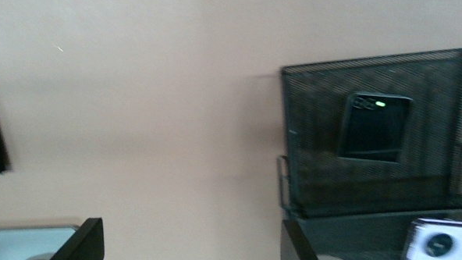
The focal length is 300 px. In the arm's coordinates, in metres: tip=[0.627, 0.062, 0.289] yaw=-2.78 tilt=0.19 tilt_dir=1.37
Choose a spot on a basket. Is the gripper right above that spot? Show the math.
Basket: pixel (314, 162)
Going straight down, the gripper lands at: (225, 104)
Gap right in the image ~ 0.135 m
Gap up in the image ~ -0.090 m
Image right, in the arm's axes = (cos(yaw), sin(yaw)) = (cos(-2.78), sin(-2.78)) = (-0.935, -0.354)
Image up, in the arm's axes = (-sin(yaw), cos(yaw)) = (0.354, -0.935)
Move = gap right * image right + gap up * image up = 0.135 * (-0.935, -0.354) + (-0.090) * (0.354, -0.935) = (-0.158, 0.036) m
New position = tip + move = (0.627, 0.062) + (-0.158, 0.036) = (0.469, 0.098) m
Length of the move = sqrt((-0.158)**2 + 0.036**2) = 0.162 m
Lined up (within 0.02 m)? 0.162 >= 0.02, so no
